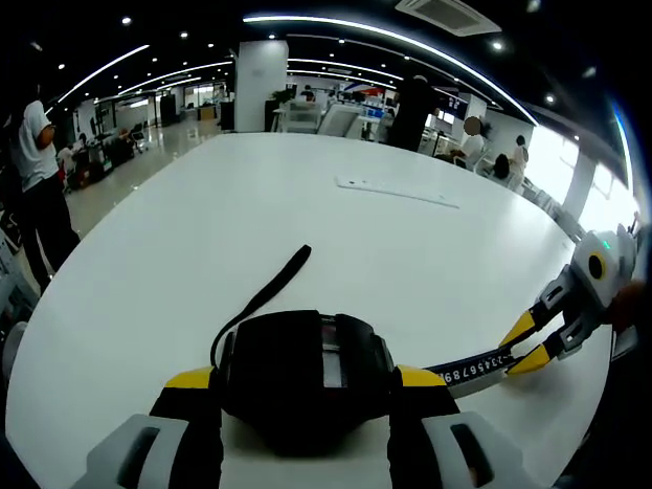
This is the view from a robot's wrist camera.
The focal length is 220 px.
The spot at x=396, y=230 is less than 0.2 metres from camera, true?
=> No
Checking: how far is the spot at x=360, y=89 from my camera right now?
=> 4.89 metres
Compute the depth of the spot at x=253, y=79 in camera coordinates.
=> 4.13 metres
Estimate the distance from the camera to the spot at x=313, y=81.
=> 4.79 metres
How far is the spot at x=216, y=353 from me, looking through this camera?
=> 0.14 metres
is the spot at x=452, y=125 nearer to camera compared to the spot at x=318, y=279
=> No
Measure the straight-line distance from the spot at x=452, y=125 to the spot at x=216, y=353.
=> 4.74 metres
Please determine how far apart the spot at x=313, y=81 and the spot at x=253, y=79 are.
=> 1.59 metres
